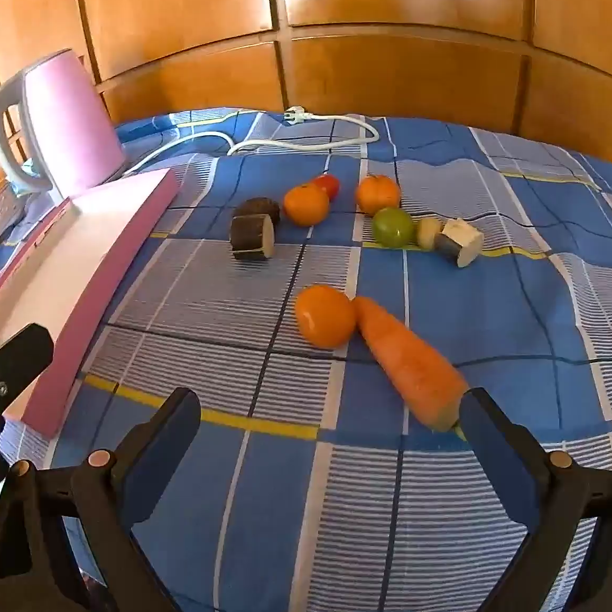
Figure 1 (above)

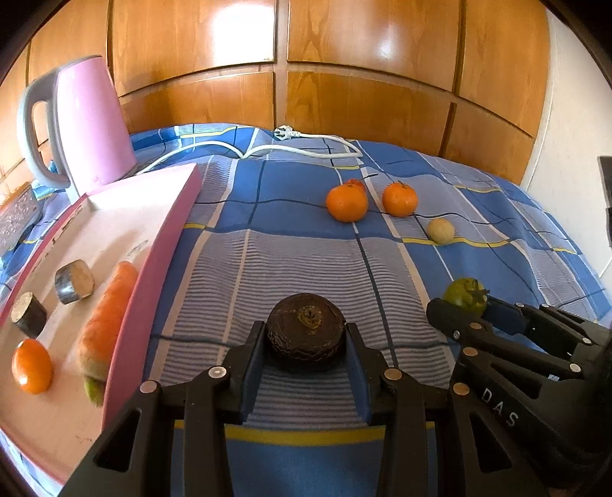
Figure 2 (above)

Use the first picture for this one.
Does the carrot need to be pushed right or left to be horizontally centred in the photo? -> left
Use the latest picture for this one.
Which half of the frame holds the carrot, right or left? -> left
